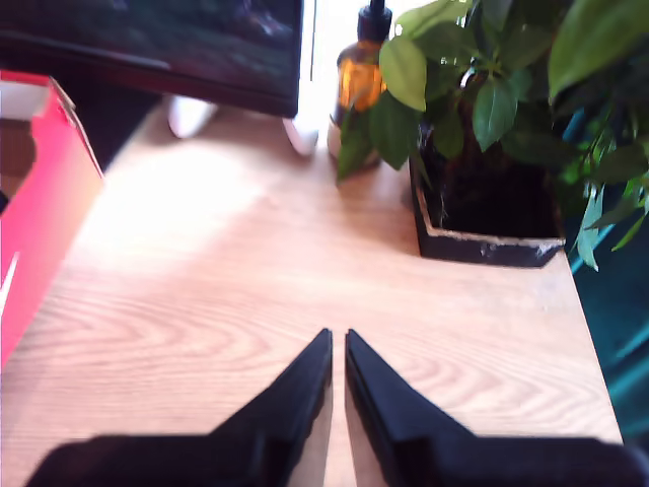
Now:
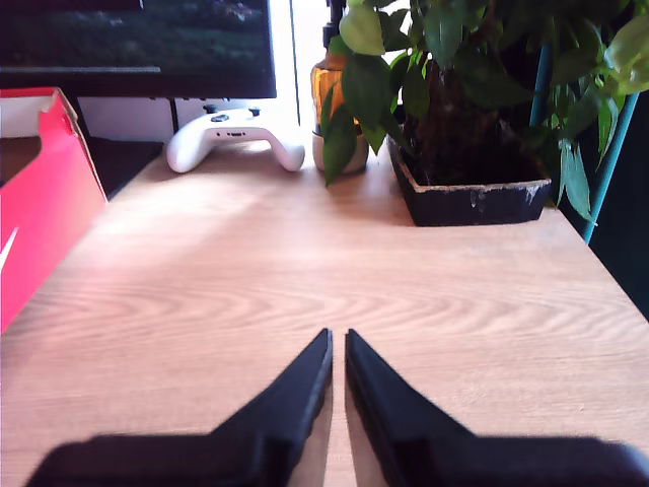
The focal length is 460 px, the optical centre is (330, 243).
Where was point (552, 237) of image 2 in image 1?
[551, 293]
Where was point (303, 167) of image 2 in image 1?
[315, 150]
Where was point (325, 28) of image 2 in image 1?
[360, 17]
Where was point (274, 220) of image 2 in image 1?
[280, 227]
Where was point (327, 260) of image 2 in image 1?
[329, 292]
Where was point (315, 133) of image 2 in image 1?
[333, 120]
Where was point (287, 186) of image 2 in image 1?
[296, 174]
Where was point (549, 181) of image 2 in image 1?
[563, 241]
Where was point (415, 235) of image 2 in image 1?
[418, 271]
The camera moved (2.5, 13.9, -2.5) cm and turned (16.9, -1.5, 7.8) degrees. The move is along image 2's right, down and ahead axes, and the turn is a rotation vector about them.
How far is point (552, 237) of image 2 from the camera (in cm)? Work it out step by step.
Same point in image 1: (551, 293)
Lens distortion: small
Without the rotation = (551, 293) rotated by (-16.9, 1.5, -7.8) degrees = (597, 405)
Shift in y = 405 − 237 = 168 px
Pixels from centre = 405 − 243 = 162 px
Depth = (focal length × move down − pixels from centre × move ahead) ÷ shift = (460 × 13.9 − 162 × (-2.5)) ÷ 168 = (6394 − (-405)) ÷ 168 = 6799 ÷ 168 = 40.5 cm
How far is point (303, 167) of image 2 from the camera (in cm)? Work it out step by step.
Same point in image 1: (315, 150)
Lens distortion: small
Without the rotation = (315, 150) rotated by (-16.9, 1.5, -7.8) degrees = (324, 289)
Shift in y = 289 − 167 = 122 px
Pixels from centre = 289 − 243 = 46 px
Depth = (focal length × move down − pixels from centre × move ahead) ÷ shift = (460 × 13.9 − 46 × (-2.5)) ÷ 122 = (6394 − (-115)) ÷ 122 = 6509 ÷ 122 = 53.4 cm
